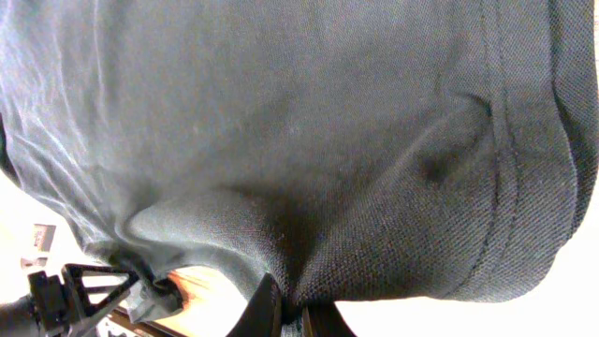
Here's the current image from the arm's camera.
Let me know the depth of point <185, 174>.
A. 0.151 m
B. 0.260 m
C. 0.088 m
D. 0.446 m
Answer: B
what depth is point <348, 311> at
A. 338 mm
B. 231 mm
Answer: B
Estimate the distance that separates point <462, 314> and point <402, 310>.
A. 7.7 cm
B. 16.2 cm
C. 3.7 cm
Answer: C
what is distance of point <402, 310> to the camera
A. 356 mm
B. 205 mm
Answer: B
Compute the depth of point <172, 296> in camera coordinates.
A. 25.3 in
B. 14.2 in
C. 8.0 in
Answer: B
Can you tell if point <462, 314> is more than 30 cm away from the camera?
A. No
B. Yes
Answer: A
